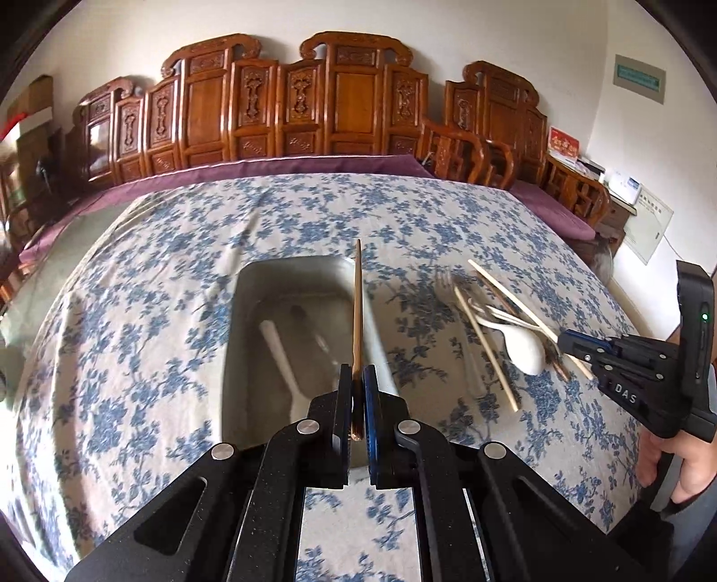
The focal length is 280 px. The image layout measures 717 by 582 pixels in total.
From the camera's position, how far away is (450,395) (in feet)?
0.796

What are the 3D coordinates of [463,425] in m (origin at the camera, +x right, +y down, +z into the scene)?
(0.096, 0.109, 0.221)

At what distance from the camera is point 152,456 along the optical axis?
16.4cm

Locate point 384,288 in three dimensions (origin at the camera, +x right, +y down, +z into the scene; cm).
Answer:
(3.3, -2.0, 33.9)

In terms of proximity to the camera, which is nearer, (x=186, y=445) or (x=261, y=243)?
(x=186, y=445)

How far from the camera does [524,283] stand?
1.248ft

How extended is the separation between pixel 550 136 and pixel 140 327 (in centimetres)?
201.1

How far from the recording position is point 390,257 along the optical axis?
1.277 ft

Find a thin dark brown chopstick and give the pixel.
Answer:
(357, 309)

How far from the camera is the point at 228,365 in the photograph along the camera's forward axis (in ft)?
0.625

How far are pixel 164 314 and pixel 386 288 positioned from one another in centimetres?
28.0

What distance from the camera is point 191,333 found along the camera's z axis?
0.263 m

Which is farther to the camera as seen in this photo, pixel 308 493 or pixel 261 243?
pixel 261 243

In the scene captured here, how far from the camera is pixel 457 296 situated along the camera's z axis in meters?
0.342

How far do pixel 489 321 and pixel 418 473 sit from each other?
0.946 feet

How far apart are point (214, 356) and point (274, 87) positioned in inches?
49.13

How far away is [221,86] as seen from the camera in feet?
2.789

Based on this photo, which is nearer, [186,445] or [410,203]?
[186,445]
